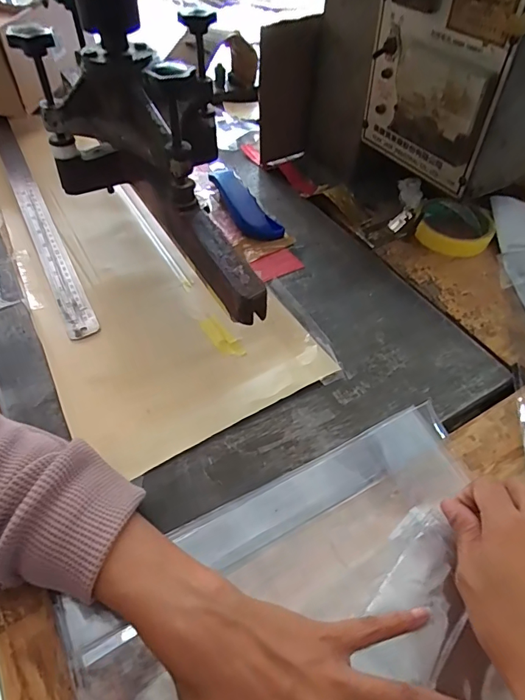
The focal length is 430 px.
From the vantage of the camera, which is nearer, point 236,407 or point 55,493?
point 55,493

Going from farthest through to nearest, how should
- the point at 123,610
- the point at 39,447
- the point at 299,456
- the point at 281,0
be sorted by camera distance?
1. the point at 281,0
2. the point at 299,456
3. the point at 39,447
4. the point at 123,610

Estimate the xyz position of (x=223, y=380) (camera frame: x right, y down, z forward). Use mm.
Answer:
(-33, 26, 371)

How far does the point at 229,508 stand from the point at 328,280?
0.263 m

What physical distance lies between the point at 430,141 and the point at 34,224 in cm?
43.0

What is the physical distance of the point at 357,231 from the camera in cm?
51.7

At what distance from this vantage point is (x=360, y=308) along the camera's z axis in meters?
0.434

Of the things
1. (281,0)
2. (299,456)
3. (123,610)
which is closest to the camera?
(123,610)

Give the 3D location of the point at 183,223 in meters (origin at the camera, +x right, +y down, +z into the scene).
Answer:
(-0.068, -0.108, 0.370)

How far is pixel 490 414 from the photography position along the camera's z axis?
0.366 meters

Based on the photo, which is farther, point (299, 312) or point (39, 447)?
point (299, 312)

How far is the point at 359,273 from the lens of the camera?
46.9 cm

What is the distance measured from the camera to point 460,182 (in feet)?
1.402

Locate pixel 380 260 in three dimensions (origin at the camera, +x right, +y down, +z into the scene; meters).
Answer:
(0.133, -0.101, 0.488)

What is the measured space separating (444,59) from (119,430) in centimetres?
41.1

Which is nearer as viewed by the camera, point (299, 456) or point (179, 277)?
point (299, 456)

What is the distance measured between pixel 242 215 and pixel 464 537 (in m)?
0.389

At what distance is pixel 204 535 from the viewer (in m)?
0.288

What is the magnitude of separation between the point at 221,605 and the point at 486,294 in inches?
15.75

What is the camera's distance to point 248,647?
0.715ft

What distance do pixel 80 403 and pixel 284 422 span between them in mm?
163

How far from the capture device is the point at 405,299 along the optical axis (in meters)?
0.445

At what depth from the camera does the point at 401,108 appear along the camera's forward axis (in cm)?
43.0
